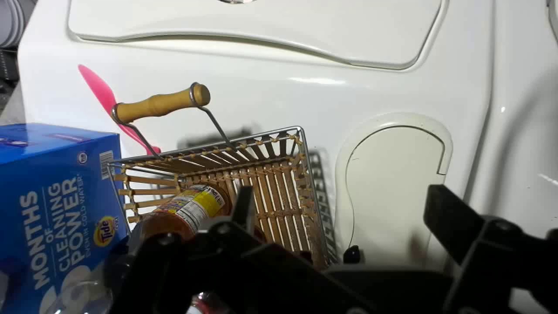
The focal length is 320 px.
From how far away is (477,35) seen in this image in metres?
0.372

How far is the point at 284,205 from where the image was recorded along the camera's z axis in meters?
0.459

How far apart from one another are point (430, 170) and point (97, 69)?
0.491m

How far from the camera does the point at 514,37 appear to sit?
365 mm

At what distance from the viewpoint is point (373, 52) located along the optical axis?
0.398 m

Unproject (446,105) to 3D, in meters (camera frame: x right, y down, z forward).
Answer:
(0.202, -0.066, 0.390)

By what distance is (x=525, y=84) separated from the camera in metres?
0.368

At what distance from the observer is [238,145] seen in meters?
0.368

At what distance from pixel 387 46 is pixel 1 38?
2.137 feet

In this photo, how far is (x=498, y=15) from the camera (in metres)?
0.367

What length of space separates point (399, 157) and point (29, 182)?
445 mm

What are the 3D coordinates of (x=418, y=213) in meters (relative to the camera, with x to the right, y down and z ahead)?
(0.180, 0.071, 0.419)

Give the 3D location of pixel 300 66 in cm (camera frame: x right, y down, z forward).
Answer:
(2.6, -12.1, 41.9)

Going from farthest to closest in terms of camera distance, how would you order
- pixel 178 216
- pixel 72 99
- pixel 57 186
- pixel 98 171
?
pixel 72 99, pixel 98 171, pixel 57 186, pixel 178 216

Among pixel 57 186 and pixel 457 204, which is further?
pixel 57 186

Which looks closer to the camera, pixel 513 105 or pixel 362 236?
pixel 513 105

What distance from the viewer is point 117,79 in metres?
0.473

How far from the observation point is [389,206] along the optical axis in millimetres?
426

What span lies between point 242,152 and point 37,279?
28.8cm

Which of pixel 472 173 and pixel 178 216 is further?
pixel 472 173

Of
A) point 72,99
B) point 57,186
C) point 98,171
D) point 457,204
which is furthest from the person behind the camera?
point 72,99

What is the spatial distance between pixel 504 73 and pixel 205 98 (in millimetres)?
341

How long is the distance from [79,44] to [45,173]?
20.6cm
